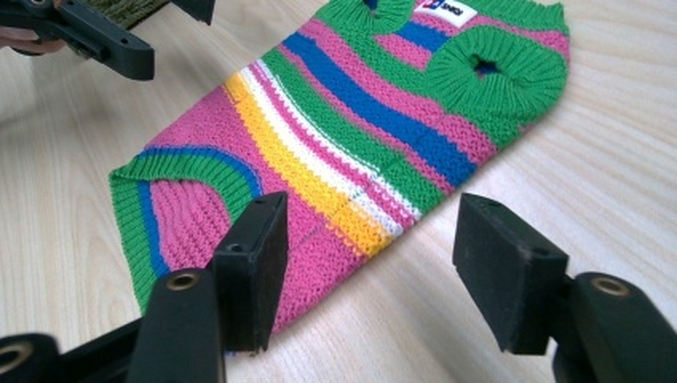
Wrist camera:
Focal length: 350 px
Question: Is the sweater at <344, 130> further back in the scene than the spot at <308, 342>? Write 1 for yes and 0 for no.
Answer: 1

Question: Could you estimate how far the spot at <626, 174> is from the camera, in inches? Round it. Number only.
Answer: 6

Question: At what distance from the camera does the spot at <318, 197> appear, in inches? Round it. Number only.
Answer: 7

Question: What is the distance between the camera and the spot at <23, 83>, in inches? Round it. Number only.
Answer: 14

